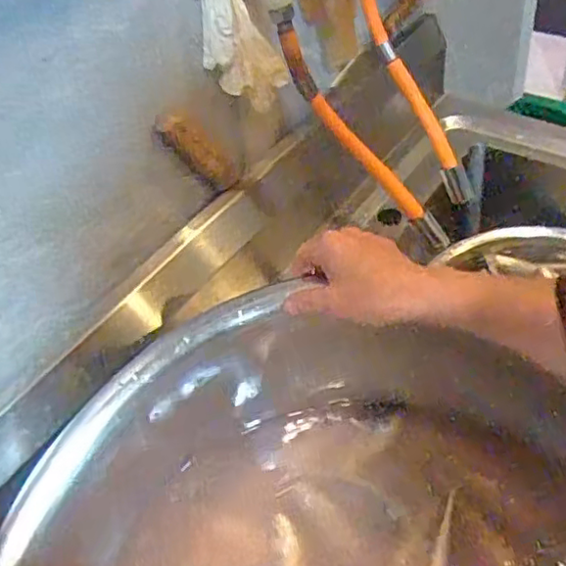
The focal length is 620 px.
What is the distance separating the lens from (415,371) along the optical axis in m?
0.562

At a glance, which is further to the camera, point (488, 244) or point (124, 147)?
point (488, 244)

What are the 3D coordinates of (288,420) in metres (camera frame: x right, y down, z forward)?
(0.006, 0.129, 0.603)

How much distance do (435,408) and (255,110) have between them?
1.100 ft

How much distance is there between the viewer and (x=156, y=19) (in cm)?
52.9

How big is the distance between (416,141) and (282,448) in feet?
1.505

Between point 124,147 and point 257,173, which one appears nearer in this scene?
point 124,147

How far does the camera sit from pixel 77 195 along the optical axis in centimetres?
57.1

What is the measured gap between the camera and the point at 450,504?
0.524 metres

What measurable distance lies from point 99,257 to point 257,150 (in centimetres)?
19.6

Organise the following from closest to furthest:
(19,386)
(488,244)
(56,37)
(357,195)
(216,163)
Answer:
(56,37) < (19,386) < (216,163) < (357,195) < (488,244)

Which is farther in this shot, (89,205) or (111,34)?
(89,205)

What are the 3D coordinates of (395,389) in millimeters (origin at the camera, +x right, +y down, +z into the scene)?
(102, 96, 570)

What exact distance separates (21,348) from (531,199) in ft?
2.178

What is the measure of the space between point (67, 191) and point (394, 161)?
17.66 inches

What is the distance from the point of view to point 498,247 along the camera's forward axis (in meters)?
0.873

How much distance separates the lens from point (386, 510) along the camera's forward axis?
556 millimetres

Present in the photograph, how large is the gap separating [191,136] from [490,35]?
728 mm

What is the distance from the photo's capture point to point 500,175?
33.28 inches

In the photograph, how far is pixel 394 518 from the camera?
0.552 meters

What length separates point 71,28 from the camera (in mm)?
489

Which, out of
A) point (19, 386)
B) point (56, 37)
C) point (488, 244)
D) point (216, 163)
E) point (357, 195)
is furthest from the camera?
point (488, 244)

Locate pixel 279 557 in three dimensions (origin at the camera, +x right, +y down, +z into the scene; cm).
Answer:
(-0.2, 23.4, 55.6)
